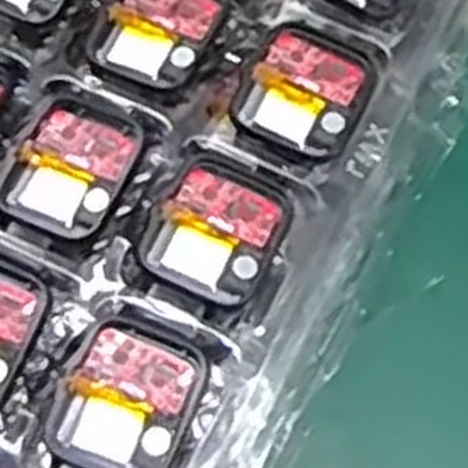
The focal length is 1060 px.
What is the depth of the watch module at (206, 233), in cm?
31.8
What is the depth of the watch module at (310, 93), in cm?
33.5
